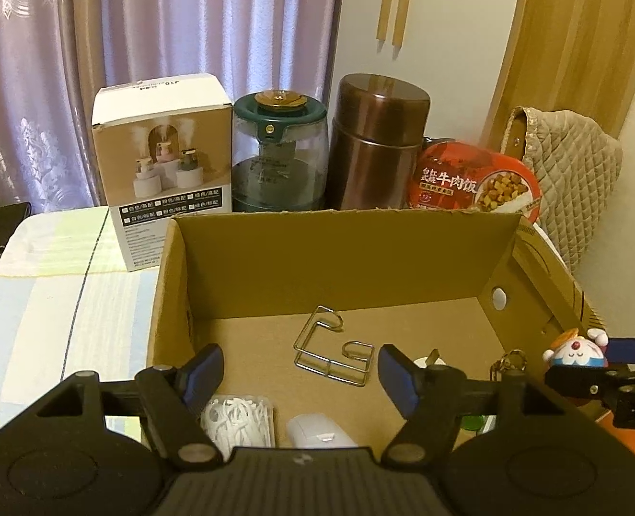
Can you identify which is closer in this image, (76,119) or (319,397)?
(319,397)

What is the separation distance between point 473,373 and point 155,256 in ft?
1.19

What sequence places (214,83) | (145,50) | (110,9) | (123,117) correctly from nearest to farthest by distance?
(123,117) → (214,83) → (110,9) → (145,50)

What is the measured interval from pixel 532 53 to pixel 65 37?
125.2 cm

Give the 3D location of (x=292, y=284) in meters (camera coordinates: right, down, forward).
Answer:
(-0.023, 0.024, 0.323)

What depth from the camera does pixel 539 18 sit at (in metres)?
0.39

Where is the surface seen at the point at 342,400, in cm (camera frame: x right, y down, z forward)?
(2.3, 12.5, 29.6)

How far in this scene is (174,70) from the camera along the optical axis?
103.7 centimetres

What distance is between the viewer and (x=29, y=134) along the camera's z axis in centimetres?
94.3

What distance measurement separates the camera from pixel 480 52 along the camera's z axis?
0.50m

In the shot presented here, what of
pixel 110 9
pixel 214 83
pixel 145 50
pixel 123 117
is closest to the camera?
pixel 123 117

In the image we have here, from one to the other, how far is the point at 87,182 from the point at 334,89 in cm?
99.5

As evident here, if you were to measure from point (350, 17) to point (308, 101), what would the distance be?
794 millimetres

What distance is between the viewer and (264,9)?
36.64 inches

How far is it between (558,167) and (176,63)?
1146mm

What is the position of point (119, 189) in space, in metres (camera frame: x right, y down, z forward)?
(-0.187, -0.066, 0.298)

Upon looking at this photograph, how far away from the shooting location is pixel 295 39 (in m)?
1.08

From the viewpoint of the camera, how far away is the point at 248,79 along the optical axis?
109.5 cm

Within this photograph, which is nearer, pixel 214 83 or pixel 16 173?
pixel 214 83

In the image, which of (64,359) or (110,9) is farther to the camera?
(110,9)

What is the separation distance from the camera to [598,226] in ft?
2.42

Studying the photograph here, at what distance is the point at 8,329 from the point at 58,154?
1.10 meters

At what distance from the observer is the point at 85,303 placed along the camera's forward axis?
0.33 meters
